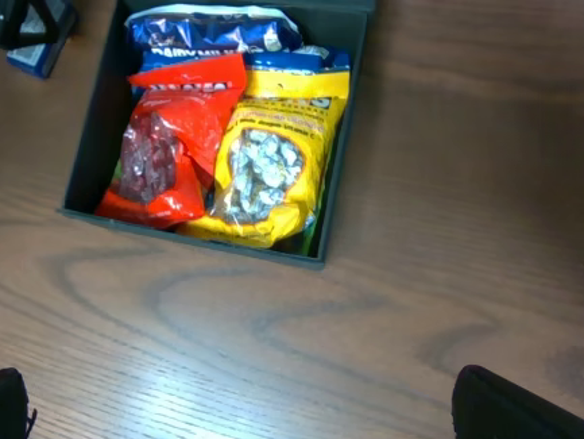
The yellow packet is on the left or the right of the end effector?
Right.

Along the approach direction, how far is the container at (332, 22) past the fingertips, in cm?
About 28.3 centimetres.

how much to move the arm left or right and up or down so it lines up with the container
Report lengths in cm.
7.0 centimetres to the right, then 8.4 centimetres up.

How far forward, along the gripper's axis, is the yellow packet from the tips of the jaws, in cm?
About 25.3 centimetres.

